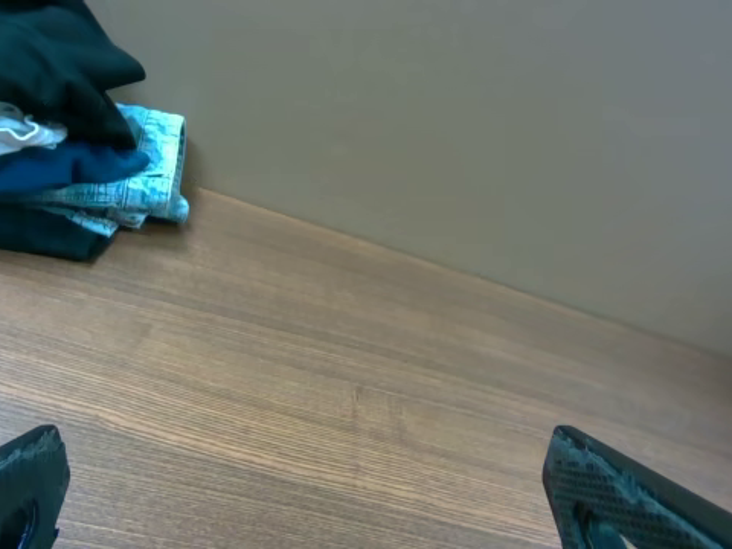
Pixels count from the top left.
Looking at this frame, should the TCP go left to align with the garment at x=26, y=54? yes
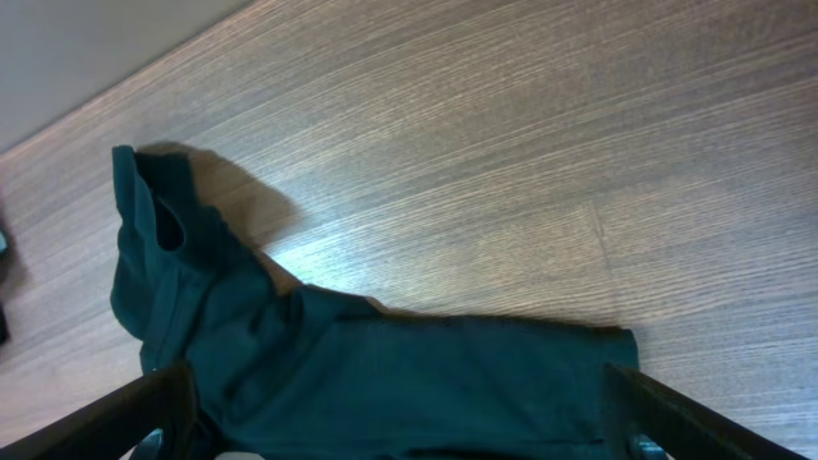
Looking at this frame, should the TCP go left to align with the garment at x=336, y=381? yes
